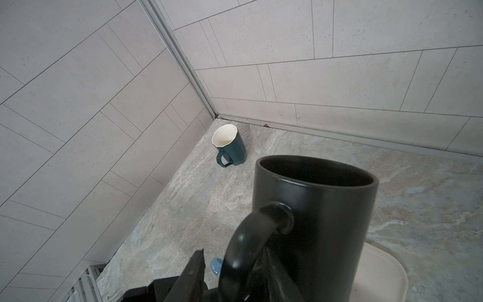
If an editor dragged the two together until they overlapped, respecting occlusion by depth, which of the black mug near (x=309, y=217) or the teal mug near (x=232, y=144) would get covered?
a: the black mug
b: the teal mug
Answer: b
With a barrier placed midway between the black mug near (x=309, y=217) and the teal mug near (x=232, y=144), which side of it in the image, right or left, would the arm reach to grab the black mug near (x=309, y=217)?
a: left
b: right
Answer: b
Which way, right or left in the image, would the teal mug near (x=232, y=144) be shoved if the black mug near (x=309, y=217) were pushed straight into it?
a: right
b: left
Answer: b
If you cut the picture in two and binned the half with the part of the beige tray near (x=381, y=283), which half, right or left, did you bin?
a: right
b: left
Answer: a
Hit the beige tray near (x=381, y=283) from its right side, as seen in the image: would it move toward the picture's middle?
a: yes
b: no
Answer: a
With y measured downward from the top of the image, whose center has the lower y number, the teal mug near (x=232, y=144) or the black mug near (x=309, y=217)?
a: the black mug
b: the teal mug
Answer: b
